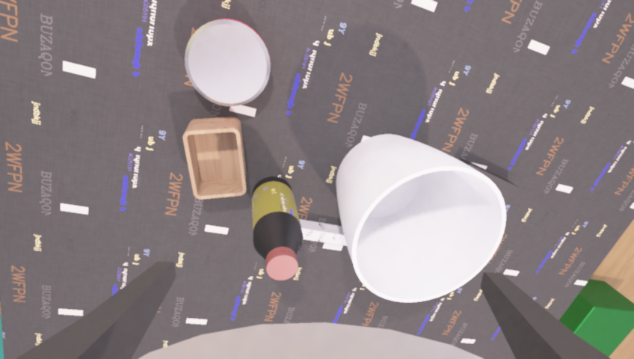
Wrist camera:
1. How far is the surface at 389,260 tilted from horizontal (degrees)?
approx. 83 deg
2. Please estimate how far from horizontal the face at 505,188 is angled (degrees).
approx. 0 deg
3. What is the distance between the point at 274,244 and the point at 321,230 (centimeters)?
approx. 14 cm
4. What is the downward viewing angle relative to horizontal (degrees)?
approx. 62 deg
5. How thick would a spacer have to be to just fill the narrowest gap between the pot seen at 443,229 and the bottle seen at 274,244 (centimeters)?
approx. 4 cm
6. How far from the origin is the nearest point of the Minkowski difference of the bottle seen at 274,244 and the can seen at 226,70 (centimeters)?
approx. 11 cm
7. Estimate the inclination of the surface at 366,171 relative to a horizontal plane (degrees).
approx. 84 deg
